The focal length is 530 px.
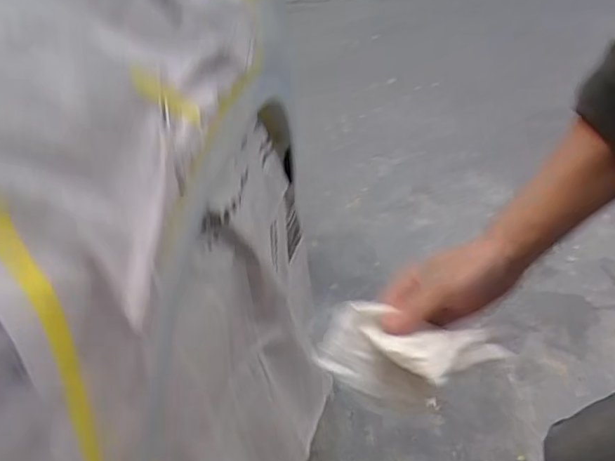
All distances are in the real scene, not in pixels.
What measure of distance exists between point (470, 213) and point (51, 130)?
4.523 ft

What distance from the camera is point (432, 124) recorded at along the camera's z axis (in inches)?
75.72

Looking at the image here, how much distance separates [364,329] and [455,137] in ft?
5.12

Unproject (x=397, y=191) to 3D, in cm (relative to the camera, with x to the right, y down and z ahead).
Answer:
(28.3, -12.4, 165.1)

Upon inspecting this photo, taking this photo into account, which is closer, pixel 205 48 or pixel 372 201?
pixel 205 48

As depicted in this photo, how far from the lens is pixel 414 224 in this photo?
5.070ft

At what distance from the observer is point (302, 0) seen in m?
2.41

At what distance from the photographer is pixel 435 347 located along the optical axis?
396mm

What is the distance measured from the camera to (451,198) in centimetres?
159.2

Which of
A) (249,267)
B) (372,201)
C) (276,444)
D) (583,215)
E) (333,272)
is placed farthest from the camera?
(372,201)

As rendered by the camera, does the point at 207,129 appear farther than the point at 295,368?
No

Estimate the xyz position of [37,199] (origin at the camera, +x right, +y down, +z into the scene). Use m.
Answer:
(-0.148, -0.017, 0.293)

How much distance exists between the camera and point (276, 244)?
2.718 ft

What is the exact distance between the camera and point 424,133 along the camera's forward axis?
188.5 cm

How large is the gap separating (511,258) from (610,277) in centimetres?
108.3

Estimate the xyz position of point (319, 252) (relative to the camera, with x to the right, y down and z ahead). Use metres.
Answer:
(0.035, 0.062, 1.467)

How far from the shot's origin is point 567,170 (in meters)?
0.44

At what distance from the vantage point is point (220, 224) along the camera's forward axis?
598 mm

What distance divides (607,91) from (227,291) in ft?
1.43

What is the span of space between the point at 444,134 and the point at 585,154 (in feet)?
4.87

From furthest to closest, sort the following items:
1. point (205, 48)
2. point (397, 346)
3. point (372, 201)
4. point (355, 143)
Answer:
point (355, 143) → point (372, 201) → point (205, 48) → point (397, 346)

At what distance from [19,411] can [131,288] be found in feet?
0.31
